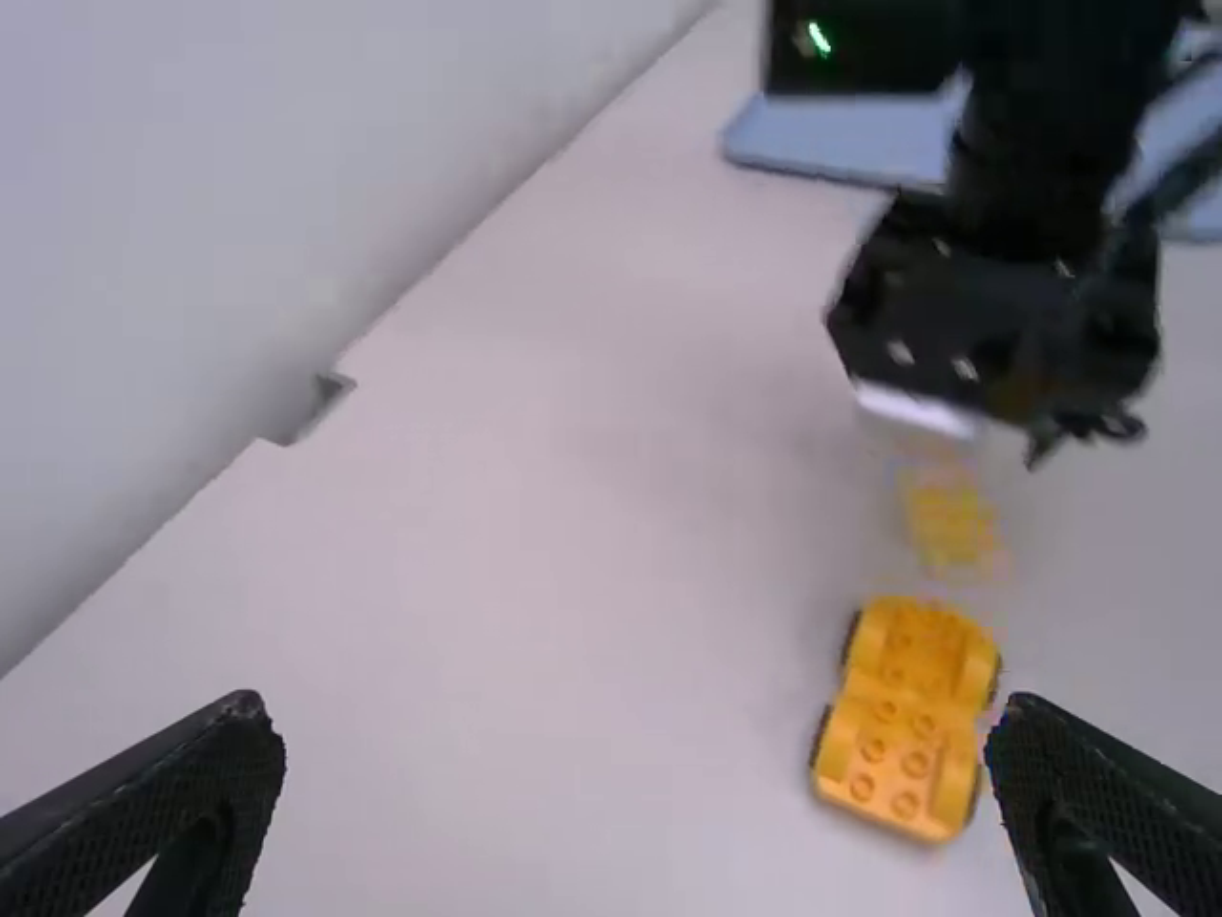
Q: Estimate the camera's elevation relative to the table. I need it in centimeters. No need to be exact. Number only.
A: 32
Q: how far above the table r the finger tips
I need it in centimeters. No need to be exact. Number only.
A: 23
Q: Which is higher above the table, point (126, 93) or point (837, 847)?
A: point (126, 93)
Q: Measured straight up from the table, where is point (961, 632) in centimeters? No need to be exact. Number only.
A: 2
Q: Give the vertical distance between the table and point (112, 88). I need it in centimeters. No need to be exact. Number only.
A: 19
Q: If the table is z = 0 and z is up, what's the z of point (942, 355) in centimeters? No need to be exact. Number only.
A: 15
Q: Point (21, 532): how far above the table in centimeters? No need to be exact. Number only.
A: 4
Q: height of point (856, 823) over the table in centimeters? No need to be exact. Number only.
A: 0
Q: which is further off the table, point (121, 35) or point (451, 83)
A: point (121, 35)
